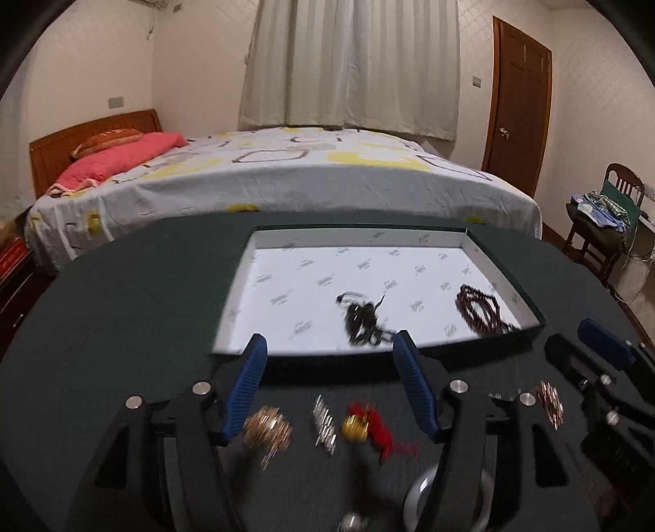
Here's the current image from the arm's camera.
Question: distance between the dark green worktop at (123, 311) and the shallow white-lined box at (468, 242)? Round it. Reply in plain English.
Answer: Straight-line distance, the dark green worktop at (123, 311) to the shallow white-lined box at (468, 242): 0.50 meters.

Question: distance between point (195, 352) and the red tassel at (373, 428)? Round it. Tell me briefly.
Answer: Straight-line distance, point (195, 352) to the red tassel at (373, 428): 0.17 meters.

Question: distance between point (236, 237) and point (356, 229)? Round it. Tell me briefly.
Answer: Straight-line distance, point (236, 237) to point (356, 229): 0.20 meters.

Question: distance between point (428, 355) and point (366, 106)? Round it. Tell me briefly.
Answer: Straight-line distance, point (428, 355) to point (366, 106): 1.82 meters.

Question: distance between point (342, 138) and point (373, 106)? Round it. Tell me briefly.
Answer: Straight-line distance, point (342, 138) to point (373, 106): 0.76 meters.

Question: Tell me the distance from the viewpoint to the shallow white-lined box at (468, 242). Round it. Answer in a sentence.
Answer: The shallow white-lined box at (468, 242) sits 0.35 meters from the camera.

